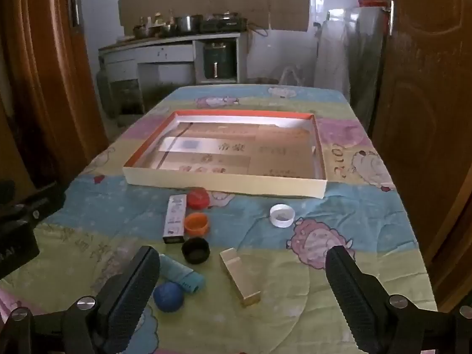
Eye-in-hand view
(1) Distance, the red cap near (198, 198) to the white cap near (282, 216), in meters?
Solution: 0.112 meters
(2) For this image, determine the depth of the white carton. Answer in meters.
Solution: 0.310 meters
